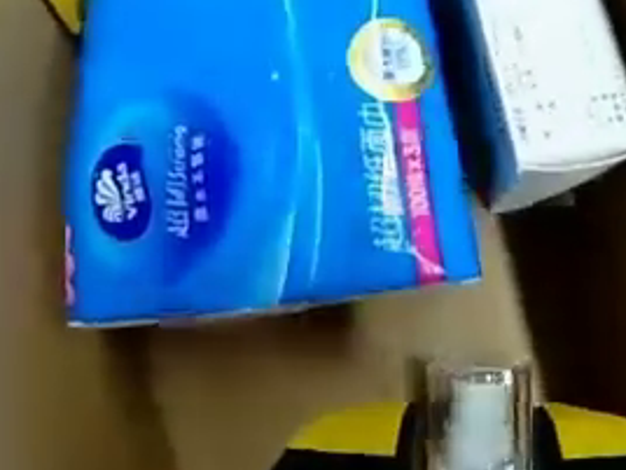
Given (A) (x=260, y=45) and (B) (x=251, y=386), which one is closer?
(A) (x=260, y=45)

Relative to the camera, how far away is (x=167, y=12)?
0.347ft

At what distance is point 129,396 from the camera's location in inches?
5.60

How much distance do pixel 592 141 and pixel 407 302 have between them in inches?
3.10

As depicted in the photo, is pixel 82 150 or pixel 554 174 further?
pixel 82 150

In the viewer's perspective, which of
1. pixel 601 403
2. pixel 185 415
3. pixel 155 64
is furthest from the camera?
pixel 185 415

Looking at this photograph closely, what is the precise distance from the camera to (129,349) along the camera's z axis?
0.15 meters

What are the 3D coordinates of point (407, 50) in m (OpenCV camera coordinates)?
(0.018, -0.037, 0.094)

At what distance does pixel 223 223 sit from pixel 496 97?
0.188 feet

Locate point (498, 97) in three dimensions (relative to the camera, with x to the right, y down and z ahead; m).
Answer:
(0.034, -0.025, 0.083)

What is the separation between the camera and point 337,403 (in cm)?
14.4

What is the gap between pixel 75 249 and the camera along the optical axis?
0.10 metres

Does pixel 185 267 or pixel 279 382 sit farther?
pixel 279 382

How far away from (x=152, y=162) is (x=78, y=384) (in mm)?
67

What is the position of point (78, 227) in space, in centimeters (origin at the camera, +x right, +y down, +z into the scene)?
(-5.5, 0.0, 10.5)

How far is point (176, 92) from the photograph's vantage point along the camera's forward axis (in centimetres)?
10.1

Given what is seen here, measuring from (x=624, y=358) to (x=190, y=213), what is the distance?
114 millimetres

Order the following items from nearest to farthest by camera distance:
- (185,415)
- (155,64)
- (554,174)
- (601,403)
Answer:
1. (554,174)
2. (155,64)
3. (601,403)
4. (185,415)

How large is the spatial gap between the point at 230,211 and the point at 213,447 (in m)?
0.10

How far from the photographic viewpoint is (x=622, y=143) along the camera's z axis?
74 millimetres

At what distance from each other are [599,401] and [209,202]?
4.90 inches

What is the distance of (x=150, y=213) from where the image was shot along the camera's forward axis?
9.8cm

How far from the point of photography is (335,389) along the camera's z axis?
0.14 meters
